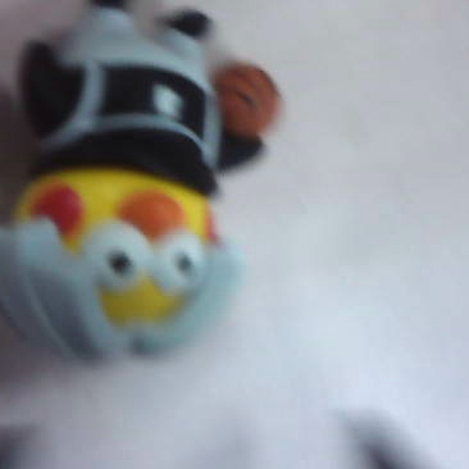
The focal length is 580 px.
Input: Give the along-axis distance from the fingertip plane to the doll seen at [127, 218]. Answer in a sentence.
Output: The approach depth from the fingertips to the doll seen at [127, 218] is about 9 mm.
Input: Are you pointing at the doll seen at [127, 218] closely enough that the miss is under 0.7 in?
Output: no
